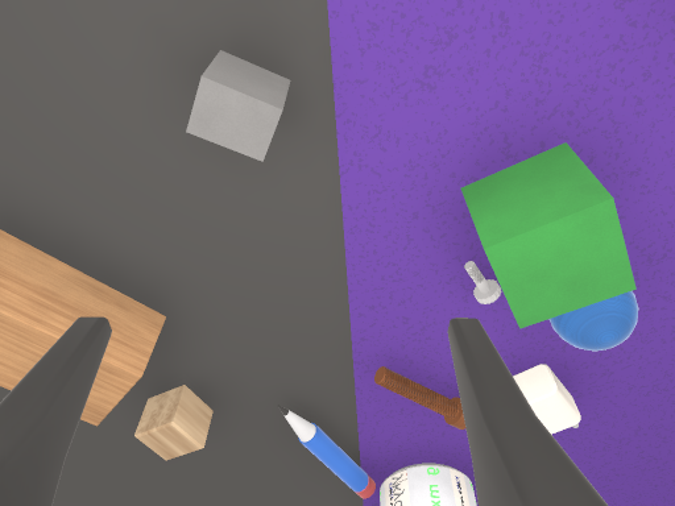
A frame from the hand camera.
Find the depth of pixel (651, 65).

8.5 in

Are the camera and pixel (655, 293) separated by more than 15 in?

no

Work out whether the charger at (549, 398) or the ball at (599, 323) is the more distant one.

the charger

